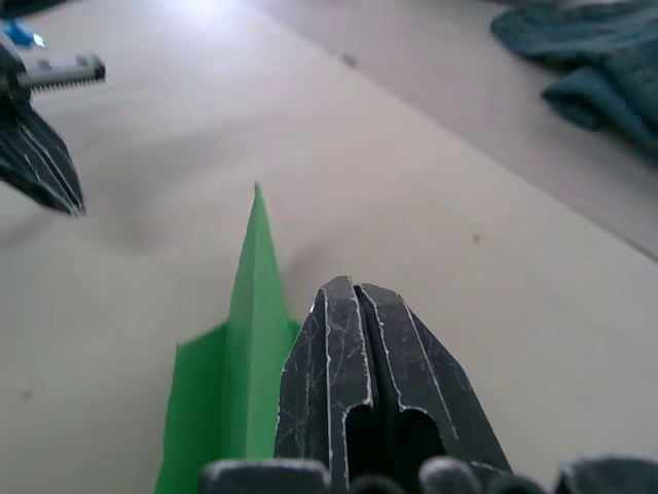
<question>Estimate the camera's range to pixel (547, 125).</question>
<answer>Approximately 30.8 centimetres.</answer>
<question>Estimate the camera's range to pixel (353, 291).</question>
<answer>Approximately 8.3 centimetres.</answer>
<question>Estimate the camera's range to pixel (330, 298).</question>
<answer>Approximately 8.0 centimetres.</answer>
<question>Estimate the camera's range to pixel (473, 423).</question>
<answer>Approximately 5.8 centimetres.</answer>
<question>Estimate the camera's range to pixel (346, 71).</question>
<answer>Approximately 36.3 centimetres.</answer>
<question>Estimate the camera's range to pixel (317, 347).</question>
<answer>Approximately 6.8 centimetres.</answer>
